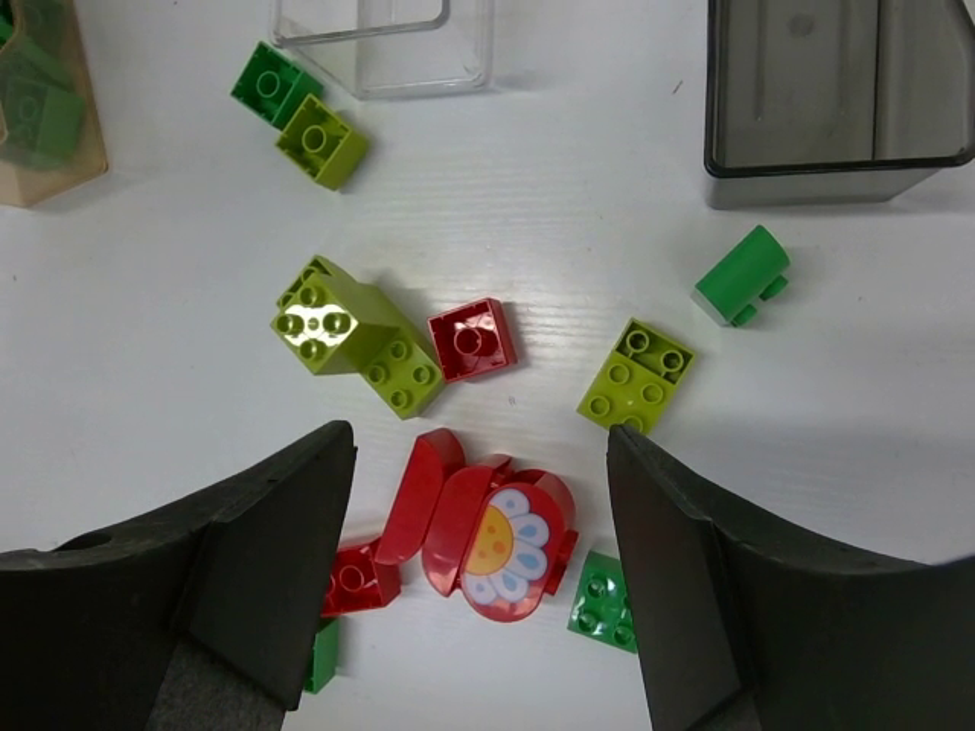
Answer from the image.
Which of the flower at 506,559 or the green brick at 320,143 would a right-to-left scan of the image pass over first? the flower
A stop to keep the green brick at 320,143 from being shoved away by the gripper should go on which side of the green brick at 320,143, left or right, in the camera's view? left
